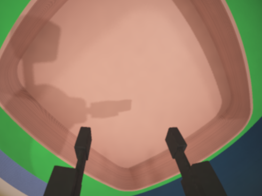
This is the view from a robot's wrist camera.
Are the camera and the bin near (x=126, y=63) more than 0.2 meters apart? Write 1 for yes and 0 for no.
0
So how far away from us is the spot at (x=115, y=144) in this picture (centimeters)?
Its depth is about 21.2 centimeters.
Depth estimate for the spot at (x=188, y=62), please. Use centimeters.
About 15.6 centimeters from the camera.
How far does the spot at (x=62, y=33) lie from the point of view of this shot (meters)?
Somewhere near 0.125 meters.
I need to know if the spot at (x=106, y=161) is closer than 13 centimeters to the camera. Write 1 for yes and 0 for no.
0
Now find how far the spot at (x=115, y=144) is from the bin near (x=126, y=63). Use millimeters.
Around 133 millimeters, point to point.
